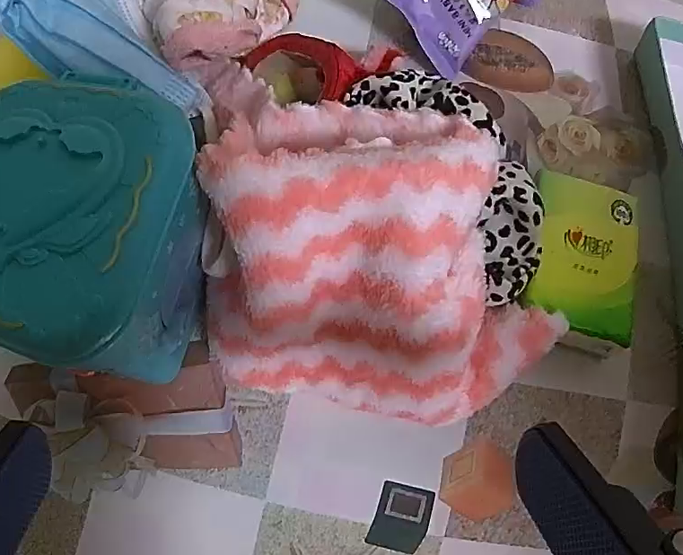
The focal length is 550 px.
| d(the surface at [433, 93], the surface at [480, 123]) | 22 mm |
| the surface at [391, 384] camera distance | 170 mm |
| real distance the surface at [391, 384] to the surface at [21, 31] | 177 mm |
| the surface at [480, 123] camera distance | 182 mm |
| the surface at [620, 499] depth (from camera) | 79 mm |
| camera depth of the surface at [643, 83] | 240 mm |
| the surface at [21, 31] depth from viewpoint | 158 mm |
